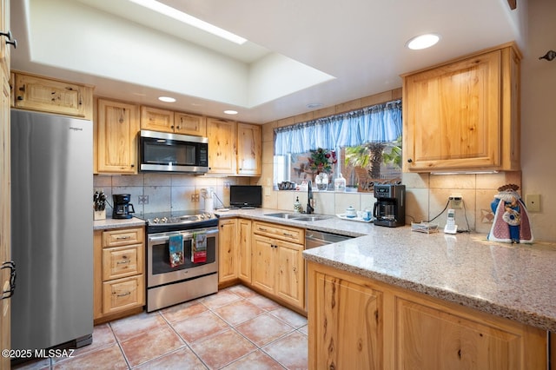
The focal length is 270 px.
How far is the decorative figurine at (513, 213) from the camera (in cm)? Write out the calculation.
Edge pixels: (510, 184), (510, 243)
True size ~ 35.9 cm
Size in the image = 243 - 184 = 59 px
Depth = focal length * true size / size in the image = 270 * 35.9 / 59 = 164.3 cm
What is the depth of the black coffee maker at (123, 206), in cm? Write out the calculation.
Edge pixels: (123, 193), (123, 219)
True size ~ 26.0 cm
Size in the image = 219 - 193 = 26 px
Depth = focal length * true size / size in the image = 270 * 26.0 / 26 = 270.0 cm
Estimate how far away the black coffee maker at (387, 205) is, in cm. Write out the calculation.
Edge pixels: (389, 184), (389, 227)
True size ~ 36.8 cm
Size in the image = 227 - 184 = 43 px
Depth = focal length * true size / size in the image = 270 * 36.8 / 43 = 231.1 cm
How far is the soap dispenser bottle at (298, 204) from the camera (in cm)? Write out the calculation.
Edge pixels: (298, 196), (298, 212)
True size ~ 20.2 cm
Size in the image = 212 - 196 = 16 px
Depth = focal length * true size / size in the image = 270 * 20.2 / 16 = 340.9 cm
